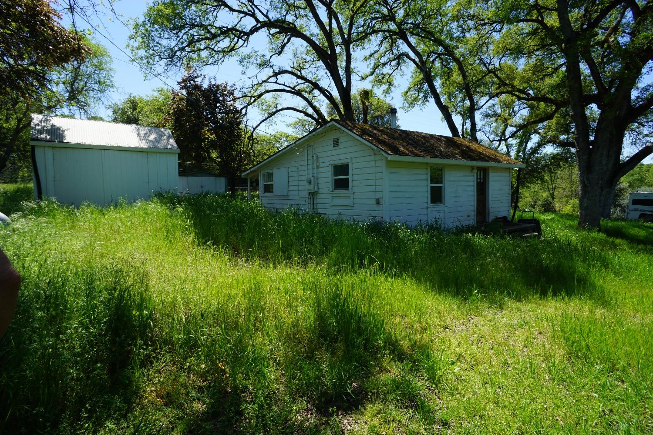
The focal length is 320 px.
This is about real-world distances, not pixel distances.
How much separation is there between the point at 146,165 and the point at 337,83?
12.5m

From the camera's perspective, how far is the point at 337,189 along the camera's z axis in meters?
12.2

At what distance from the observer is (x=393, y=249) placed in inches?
288

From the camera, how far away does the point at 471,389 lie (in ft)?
9.45

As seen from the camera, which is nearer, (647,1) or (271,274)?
(271,274)

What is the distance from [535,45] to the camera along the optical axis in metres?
15.7

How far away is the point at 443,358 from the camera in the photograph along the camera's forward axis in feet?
10.9

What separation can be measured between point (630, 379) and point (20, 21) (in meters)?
13.5

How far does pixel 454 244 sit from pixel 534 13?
522 inches

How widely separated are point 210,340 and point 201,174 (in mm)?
21369

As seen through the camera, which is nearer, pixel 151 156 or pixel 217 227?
pixel 217 227

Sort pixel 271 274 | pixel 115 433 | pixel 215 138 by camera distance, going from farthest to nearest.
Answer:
pixel 215 138
pixel 271 274
pixel 115 433

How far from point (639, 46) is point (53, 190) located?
2253 centimetres

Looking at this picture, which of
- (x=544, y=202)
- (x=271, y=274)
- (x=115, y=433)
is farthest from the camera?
(x=544, y=202)

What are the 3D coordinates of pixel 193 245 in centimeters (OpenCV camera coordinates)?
(-286, 61, 684)

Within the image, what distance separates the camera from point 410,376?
120 inches

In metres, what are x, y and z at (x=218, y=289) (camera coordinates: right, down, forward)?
(-1.43, 0.96, 4.26)

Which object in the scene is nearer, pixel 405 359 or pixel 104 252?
pixel 405 359

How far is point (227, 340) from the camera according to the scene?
3250 mm

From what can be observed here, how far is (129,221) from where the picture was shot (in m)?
8.26

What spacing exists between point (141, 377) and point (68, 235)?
16.2 ft

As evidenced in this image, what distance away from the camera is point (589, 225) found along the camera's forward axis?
500 inches

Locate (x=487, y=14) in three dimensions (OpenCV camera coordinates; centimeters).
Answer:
(856, -1080, 1697)
